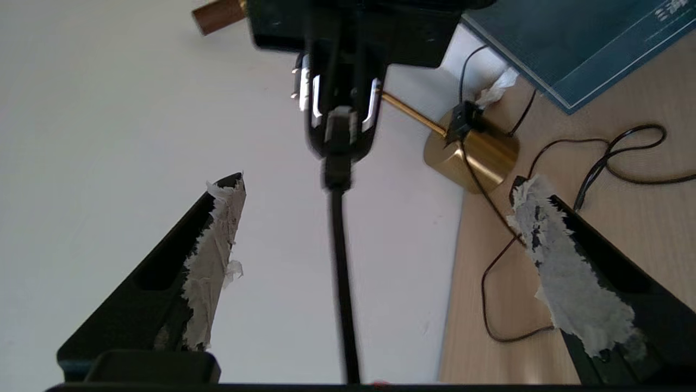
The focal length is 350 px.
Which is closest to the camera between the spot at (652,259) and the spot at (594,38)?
the spot at (652,259)
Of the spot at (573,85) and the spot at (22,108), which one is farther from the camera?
the spot at (573,85)
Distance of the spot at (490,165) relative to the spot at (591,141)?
13.7 cm
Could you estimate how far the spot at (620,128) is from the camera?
42.6 cm
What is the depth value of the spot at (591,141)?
45.2 cm
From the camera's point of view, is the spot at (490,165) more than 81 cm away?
no
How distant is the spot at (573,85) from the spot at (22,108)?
66.5 cm
